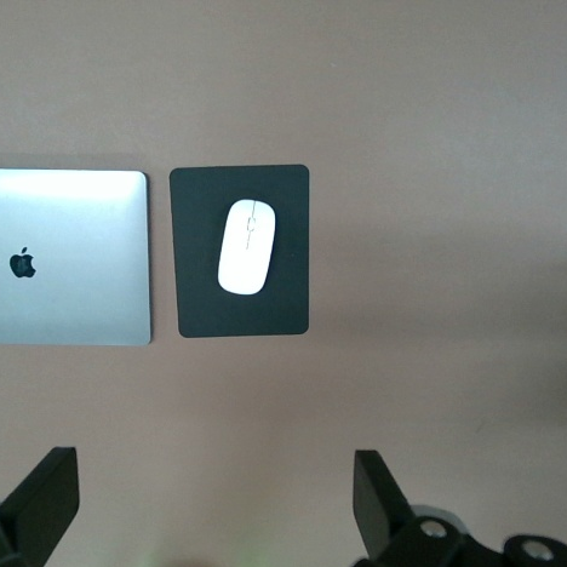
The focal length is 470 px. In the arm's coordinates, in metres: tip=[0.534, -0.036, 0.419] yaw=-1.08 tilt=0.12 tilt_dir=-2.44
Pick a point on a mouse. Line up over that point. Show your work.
Mouse: at (250, 227)
Spot straight below the gripper: (227, 279)
Offset right in the picture ≈ 0.028 m
Offset up in the picture ≈ 0.060 m
Picture right, in the arm's axes = (cos(yaw), sin(yaw)) = (cos(-1.08), sin(-1.08)) = (0.471, -0.882)
Picture up, in the arm's axes = (-sin(yaw), cos(yaw)) = (0.882, 0.471)
Move = offset right × picture right + offset up × picture up = 0.028 × (0.471, -0.882) + 0.060 × (0.882, 0.471) = (0.066, 0.004) m
Goal = tip + move = (0.534, -0.036) + (0.066, 0.004) = (0.600, -0.032) m
Length of the move = √(0.066² + 0.004²) = 0.066 m
Lined up before moving (within 0.02 m)? 0.066 ≥ 0.02, so no
